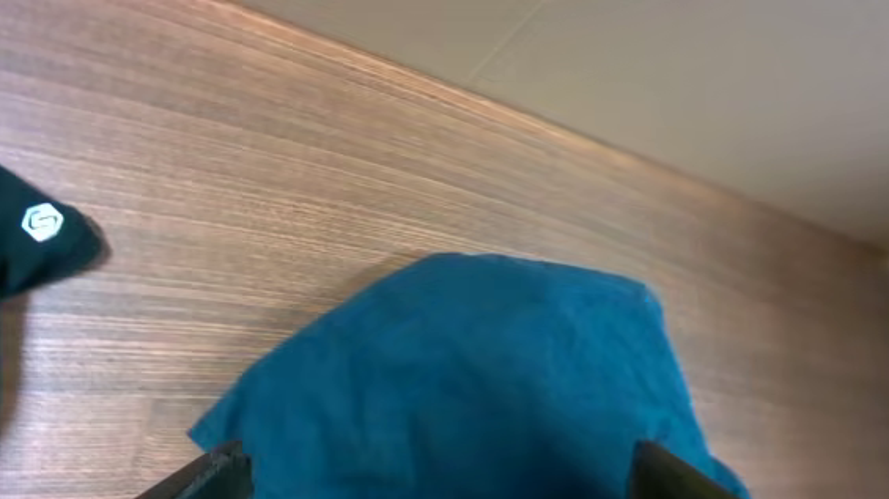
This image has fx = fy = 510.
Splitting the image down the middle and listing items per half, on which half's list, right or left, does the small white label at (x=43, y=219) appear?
left
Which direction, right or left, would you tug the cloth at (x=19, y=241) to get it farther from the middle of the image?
left
